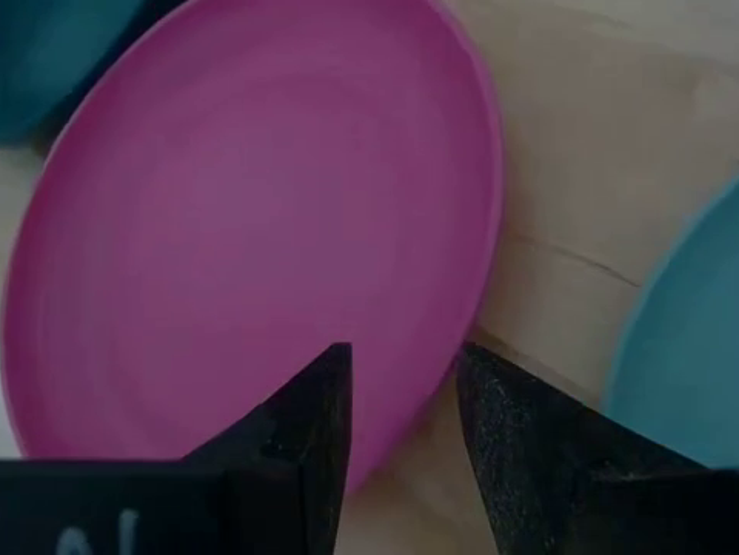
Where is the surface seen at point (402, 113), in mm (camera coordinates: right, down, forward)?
(11, -53, 162)

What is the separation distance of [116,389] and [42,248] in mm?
72

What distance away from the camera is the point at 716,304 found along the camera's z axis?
0.112 metres

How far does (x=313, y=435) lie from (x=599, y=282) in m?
0.096

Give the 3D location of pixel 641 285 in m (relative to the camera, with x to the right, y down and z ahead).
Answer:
(0.069, 0.002, 0.126)

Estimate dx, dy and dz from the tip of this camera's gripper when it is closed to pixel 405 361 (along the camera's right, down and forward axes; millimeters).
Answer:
(0, 3, 30)

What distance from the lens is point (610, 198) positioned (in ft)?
0.446

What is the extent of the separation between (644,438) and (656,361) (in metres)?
0.055

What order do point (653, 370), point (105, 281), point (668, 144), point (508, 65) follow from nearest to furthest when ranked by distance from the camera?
point (653, 370), point (668, 144), point (508, 65), point (105, 281)

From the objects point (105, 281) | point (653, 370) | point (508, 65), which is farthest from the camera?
point (105, 281)

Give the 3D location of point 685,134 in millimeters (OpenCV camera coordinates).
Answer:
(84, -38, 132)

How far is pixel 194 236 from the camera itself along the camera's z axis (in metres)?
0.192

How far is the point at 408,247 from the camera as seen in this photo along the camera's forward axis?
0.151 m

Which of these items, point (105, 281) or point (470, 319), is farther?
point (105, 281)

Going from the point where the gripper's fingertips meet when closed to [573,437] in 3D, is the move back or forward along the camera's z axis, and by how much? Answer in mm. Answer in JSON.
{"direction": "back", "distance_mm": 44}

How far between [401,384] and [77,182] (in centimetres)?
16.9

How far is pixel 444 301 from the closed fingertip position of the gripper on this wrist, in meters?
0.034

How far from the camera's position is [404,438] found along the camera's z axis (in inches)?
5.50

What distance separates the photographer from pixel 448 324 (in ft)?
0.444

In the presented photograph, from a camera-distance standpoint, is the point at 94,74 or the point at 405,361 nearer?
the point at 405,361

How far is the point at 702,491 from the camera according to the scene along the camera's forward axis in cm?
4.1

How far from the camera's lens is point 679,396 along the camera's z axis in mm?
112

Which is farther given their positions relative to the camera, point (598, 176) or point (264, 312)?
point (264, 312)

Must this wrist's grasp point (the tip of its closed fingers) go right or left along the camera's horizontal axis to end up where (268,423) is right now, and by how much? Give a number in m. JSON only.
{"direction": "left", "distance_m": 0.024}

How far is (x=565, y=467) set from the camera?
6.2cm

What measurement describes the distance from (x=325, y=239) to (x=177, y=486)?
5.33 inches
